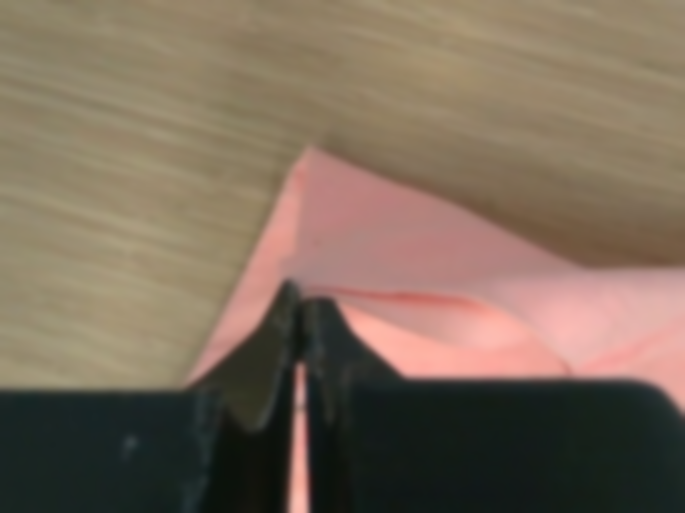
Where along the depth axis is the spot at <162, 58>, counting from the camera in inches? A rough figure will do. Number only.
11
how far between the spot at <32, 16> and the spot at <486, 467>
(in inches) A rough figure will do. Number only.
13
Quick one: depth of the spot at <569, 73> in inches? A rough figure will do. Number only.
11
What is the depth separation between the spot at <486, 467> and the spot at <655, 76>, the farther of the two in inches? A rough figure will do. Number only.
10
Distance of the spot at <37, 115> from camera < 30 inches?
yes
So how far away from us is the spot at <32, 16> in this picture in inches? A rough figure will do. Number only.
11
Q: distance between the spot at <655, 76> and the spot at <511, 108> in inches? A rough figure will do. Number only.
3
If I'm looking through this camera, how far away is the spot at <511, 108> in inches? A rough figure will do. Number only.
11
